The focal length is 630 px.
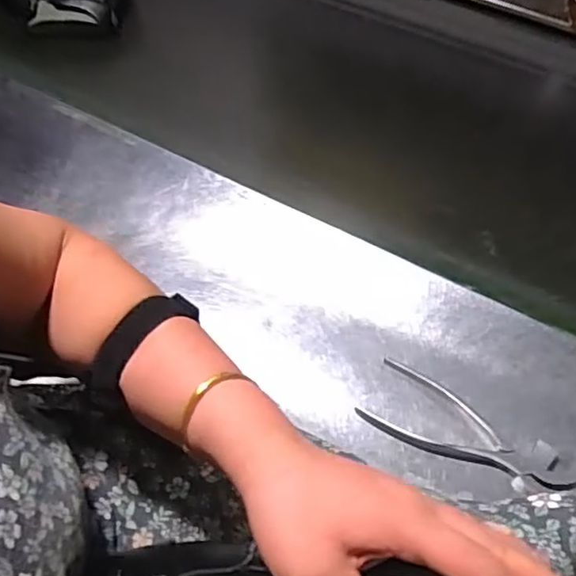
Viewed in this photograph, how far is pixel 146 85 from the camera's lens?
0.938 metres

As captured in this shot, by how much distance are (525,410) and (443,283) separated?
143 mm

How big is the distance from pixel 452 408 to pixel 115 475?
300mm

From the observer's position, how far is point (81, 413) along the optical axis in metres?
0.482

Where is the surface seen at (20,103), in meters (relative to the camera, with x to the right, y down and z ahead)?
(-0.327, -0.226, 0.766)

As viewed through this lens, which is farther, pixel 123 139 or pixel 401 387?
pixel 123 139

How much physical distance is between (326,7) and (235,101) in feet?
0.636

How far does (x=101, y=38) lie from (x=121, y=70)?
0.167 feet

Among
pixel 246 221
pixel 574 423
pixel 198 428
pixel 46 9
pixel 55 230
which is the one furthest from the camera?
pixel 46 9

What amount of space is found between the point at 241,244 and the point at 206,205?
6.5cm

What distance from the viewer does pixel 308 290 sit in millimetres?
636

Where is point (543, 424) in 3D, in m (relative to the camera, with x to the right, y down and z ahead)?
(0.228, 0.122, 0.565)

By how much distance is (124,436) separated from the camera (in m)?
0.478

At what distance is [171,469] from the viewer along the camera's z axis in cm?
46.3

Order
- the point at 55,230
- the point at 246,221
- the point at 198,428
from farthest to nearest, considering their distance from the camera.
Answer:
the point at 246,221, the point at 55,230, the point at 198,428

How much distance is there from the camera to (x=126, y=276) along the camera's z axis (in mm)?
399

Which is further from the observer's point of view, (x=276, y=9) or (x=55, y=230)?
(x=276, y=9)

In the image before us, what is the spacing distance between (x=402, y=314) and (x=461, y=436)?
0.129 m

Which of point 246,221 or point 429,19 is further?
point 429,19

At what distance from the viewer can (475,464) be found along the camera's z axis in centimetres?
55.1

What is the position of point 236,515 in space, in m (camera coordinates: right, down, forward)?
(-0.035, 0.155, 0.431)

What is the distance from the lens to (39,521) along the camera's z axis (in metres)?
0.305

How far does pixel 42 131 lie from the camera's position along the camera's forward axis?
2.514 feet
